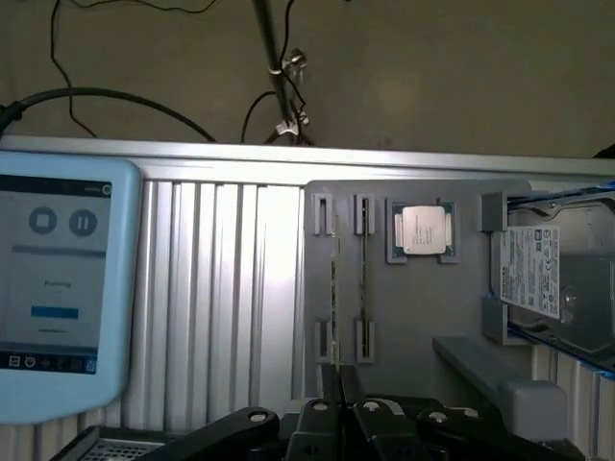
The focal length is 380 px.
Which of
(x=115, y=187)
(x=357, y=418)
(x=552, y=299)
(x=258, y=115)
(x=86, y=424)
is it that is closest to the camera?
(x=357, y=418)

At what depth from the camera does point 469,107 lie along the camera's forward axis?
121.6cm

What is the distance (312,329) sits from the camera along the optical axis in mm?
341

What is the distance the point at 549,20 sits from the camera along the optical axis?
1228mm

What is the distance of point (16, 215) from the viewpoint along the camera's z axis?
12.55 inches

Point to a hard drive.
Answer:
[539, 279]

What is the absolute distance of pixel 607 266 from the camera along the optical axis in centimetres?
21.0

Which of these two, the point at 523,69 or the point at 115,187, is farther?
the point at 523,69

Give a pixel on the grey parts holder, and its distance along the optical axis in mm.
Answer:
[413, 306], 344 mm

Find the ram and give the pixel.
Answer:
[333,287]

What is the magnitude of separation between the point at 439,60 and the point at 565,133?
47.0 centimetres

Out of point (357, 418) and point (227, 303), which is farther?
point (227, 303)

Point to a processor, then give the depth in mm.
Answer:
(420,230), 331 mm

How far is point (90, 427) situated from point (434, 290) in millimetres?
334

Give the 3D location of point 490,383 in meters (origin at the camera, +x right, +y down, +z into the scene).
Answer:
(0.116, 0.094, 0.236)

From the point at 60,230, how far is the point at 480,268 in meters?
0.37

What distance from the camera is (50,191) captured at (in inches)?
12.58

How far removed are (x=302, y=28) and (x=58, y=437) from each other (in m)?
1.24

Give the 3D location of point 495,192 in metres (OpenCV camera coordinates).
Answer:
(0.160, -0.036, 0.320)

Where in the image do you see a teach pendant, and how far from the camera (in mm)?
(58, 287), 318 mm

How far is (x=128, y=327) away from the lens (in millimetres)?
325

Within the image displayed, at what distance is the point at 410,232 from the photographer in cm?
33.2
